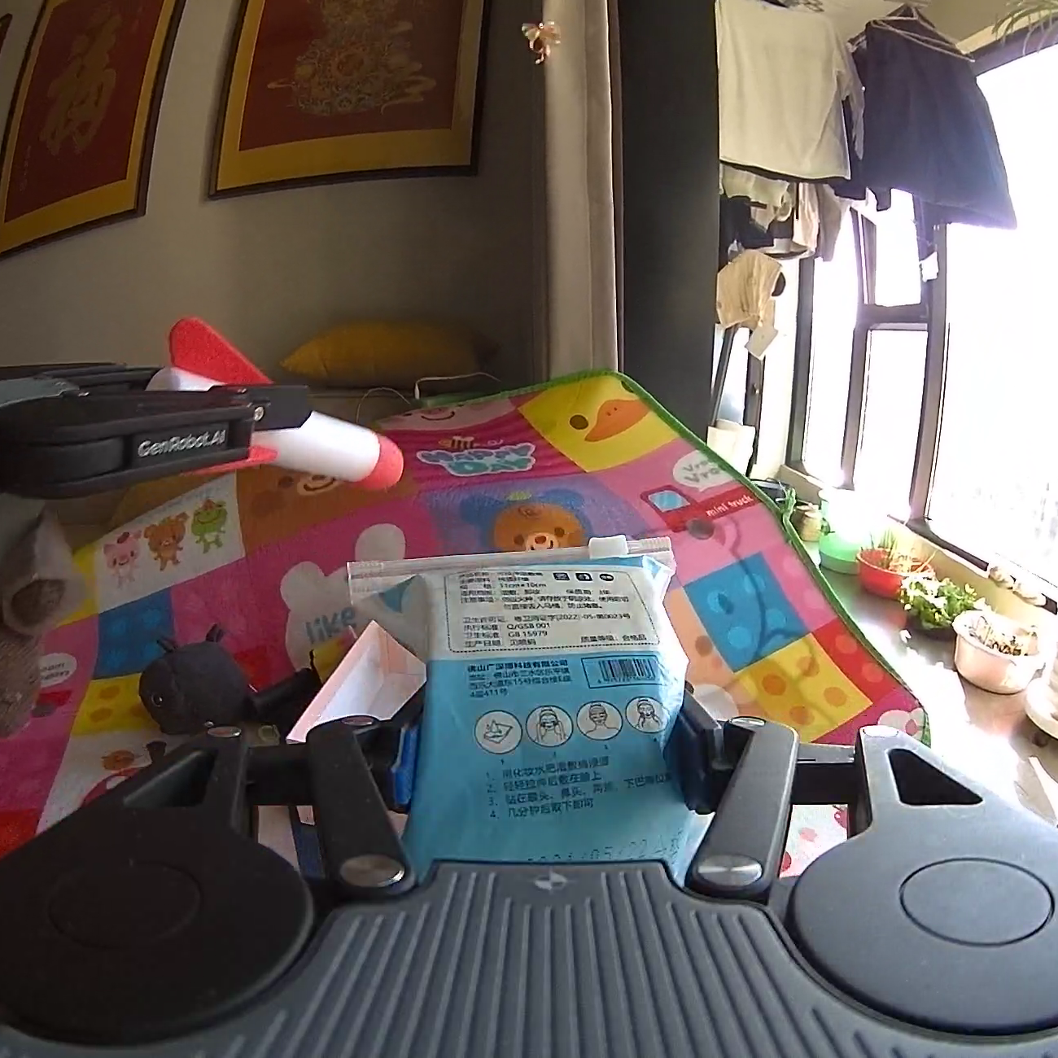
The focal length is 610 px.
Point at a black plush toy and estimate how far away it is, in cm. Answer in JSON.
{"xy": [186, 688], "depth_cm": 38.2}
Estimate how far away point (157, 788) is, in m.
0.068
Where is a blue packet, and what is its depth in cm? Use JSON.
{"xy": [542, 676], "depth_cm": 11.8}
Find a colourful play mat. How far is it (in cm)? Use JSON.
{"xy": [770, 652], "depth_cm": 54.7}
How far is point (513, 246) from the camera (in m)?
1.288
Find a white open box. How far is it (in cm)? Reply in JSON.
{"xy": [365, 684], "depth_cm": 44.5}
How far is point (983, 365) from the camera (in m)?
1.942
